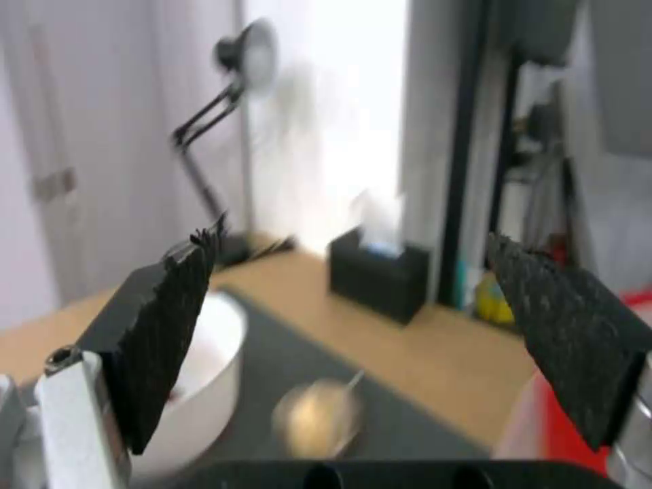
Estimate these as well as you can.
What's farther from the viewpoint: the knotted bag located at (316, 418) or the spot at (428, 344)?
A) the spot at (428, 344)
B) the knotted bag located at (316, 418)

A

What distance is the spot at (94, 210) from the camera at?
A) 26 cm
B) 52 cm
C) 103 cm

C

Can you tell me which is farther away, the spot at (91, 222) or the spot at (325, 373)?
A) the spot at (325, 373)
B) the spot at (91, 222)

B

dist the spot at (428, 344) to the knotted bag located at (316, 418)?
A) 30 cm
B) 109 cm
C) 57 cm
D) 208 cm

A

